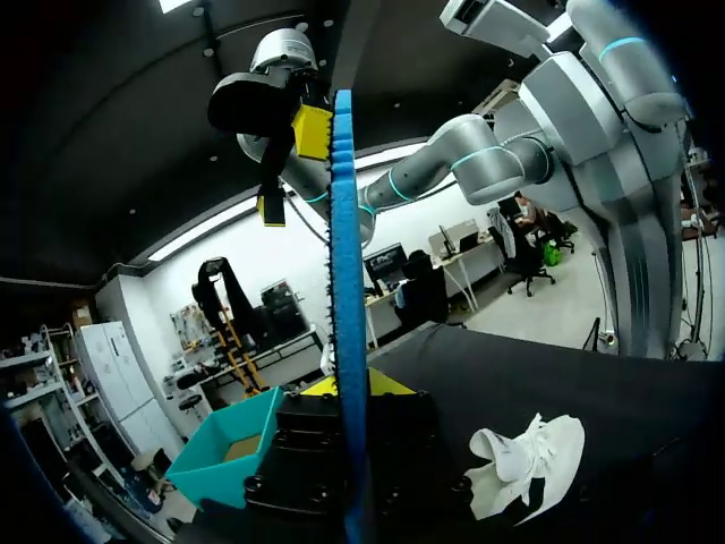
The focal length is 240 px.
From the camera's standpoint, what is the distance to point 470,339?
0.71 meters

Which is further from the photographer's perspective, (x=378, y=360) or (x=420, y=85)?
(x=420, y=85)

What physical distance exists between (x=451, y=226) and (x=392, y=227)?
1.03 metres

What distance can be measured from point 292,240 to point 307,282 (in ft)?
1.99

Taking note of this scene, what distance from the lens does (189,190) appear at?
2.53m

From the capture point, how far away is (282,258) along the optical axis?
3089 millimetres

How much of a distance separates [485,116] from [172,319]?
5.66m

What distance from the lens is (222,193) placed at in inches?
104.67

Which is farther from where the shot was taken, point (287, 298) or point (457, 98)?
point (457, 98)

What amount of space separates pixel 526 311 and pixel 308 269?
270.6cm

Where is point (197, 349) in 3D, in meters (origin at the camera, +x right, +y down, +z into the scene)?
(-2.328, 1.024, 2.733)

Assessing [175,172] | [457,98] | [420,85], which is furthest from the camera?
[457,98]

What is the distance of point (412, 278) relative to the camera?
205.3 centimetres

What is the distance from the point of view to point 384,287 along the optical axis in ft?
9.64

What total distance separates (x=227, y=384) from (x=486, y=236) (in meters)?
4.43

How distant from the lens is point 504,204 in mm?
3671

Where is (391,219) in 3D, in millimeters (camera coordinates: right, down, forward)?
(447, -854, 3405)

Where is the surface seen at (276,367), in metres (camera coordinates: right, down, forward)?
(-1.130, 1.213, 2.936)

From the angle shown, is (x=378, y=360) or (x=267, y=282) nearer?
(x=378, y=360)

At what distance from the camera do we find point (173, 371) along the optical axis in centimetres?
248.6

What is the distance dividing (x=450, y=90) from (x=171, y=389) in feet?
19.67

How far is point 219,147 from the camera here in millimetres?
2312

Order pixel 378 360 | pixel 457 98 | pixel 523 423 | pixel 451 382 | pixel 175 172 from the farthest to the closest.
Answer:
pixel 457 98 → pixel 175 172 → pixel 378 360 → pixel 451 382 → pixel 523 423
